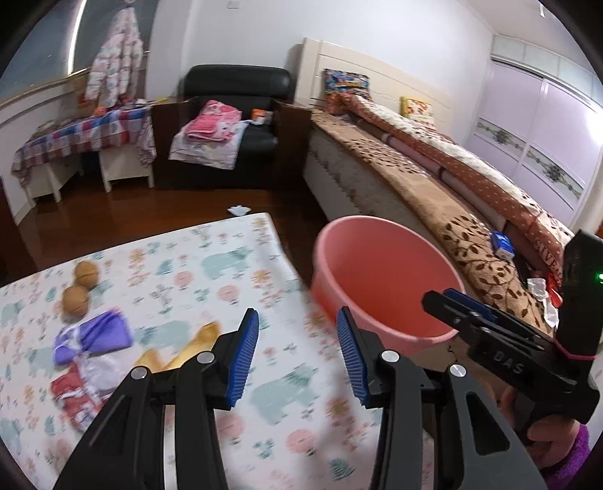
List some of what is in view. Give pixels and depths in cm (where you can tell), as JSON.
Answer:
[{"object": "purple wrapper", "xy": [92, 336]}, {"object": "patterned table cover", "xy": [234, 271], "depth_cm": 26.8}, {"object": "yellow peel-like scrap", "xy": [196, 345], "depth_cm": 18.2}, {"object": "red-and-white wrapper", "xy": [81, 388]}, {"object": "bed", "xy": [445, 196], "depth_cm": 59.0}, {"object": "pink bin", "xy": [381, 279], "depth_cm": 40.0}]

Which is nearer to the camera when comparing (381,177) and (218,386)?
(218,386)

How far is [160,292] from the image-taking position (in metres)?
0.22

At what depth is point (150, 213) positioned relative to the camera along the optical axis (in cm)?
105.9

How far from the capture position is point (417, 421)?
0.05 meters

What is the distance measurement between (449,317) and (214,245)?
27.1 centimetres

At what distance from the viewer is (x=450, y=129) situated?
6.440 ft

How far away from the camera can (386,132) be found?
100.6cm

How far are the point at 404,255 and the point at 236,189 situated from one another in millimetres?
1183

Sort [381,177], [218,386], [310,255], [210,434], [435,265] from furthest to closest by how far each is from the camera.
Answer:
[310,255]
[381,177]
[435,265]
[218,386]
[210,434]

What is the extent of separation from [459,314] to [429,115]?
7.552 feet

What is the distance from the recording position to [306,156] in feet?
4.24

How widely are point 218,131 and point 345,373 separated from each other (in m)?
1.21

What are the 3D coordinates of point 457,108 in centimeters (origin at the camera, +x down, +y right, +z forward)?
(-168.6, 180.4, 179.1)

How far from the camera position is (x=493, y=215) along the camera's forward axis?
51.5cm

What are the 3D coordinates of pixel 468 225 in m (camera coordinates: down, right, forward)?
(-0.080, 0.441, 0.486)

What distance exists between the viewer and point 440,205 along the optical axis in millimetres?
539

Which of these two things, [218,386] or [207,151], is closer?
[218,386]
